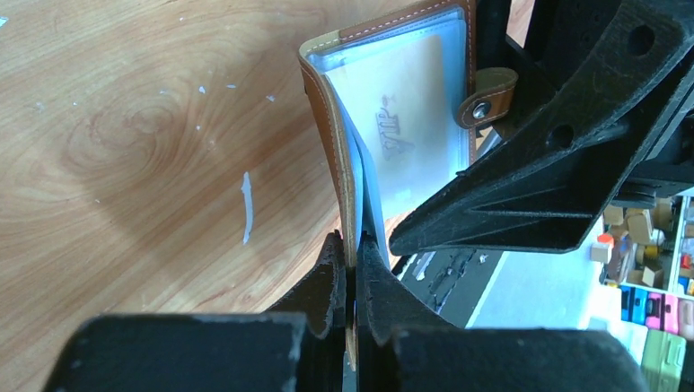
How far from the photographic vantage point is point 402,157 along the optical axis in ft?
0.603

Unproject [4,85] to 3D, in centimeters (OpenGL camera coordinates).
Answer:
(-10.5, 3.4, -12.1)

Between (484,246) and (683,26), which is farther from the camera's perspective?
(484,246)

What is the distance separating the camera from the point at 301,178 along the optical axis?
0.683 ft

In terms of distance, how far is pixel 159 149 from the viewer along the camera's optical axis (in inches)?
6.11

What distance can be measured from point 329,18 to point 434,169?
10.2 centimetres

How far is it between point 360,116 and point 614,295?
3732mm

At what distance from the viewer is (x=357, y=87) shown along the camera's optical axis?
156 millimetres

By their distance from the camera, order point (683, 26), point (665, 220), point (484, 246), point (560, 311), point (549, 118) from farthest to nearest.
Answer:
point (665, 220), point (560, 311), point (484, 246), point (549, 118), point (683, 26)

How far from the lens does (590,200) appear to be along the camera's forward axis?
143 mm

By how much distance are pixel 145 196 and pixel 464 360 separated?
0.150 m

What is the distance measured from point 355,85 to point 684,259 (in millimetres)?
4976

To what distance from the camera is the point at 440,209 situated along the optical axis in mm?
147

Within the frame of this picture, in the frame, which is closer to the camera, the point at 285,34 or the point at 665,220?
the point at 285,34

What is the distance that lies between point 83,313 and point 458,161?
174 millimetres

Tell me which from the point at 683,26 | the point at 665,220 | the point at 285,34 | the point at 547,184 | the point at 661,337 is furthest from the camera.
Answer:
the point at 665,220

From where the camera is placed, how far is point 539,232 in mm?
165

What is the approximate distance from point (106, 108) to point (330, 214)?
0.123 metres

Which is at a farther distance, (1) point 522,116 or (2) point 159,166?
(1) point 522,116

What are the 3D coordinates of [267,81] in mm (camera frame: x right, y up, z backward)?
(-38, 55, -188)

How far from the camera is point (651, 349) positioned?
126.04 inches

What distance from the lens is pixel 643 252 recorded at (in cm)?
395.3

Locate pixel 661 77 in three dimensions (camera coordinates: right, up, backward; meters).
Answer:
(0.083, 0.031, -0.099)
